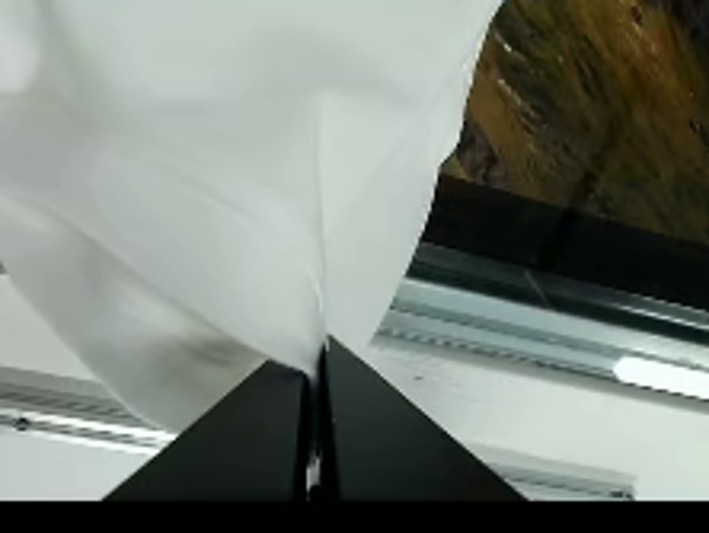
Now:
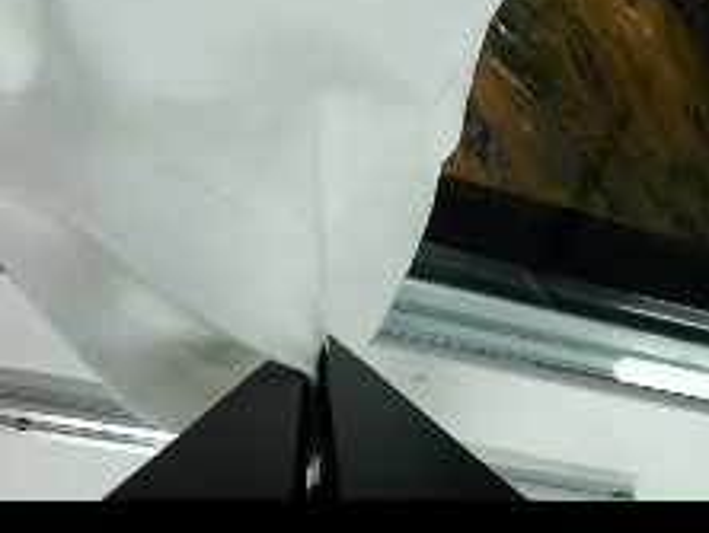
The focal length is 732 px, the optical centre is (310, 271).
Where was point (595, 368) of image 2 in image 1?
[595, 368]
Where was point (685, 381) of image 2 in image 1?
[684, 381]
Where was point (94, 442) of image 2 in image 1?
[94, 442]
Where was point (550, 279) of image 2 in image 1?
[550, 279]
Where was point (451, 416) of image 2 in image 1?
[451, 416]
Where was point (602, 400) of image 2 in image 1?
[601, 400]
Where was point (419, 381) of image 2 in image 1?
[419, 381]
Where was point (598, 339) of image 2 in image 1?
[598, 340]
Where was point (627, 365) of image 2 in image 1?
[627, 365]
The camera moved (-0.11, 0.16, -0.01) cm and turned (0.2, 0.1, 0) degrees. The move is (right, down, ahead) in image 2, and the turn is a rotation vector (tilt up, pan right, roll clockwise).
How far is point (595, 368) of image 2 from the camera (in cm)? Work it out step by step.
Match in image 1: (595, 368)
Lens distortion: small
Without the rotation = (595, 368) rotated by (-0.2, -0.1, 0) degrees = (594, 371)
Disparity in y = 371 - 368 = 3 px, too small to triangulate
Depth by eye ~ 46.0 cm
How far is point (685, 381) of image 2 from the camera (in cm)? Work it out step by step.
Match in image 1: (684, 381)
Lens distortion: small
Without the rotation = (684, 381) rotated by (-0.2, -0.1, 0) degrees = (683, 384)
Disparity in y = 384 - 381 = 3 px, too small to triangulate
Depth by eye ~ 47.1 cm
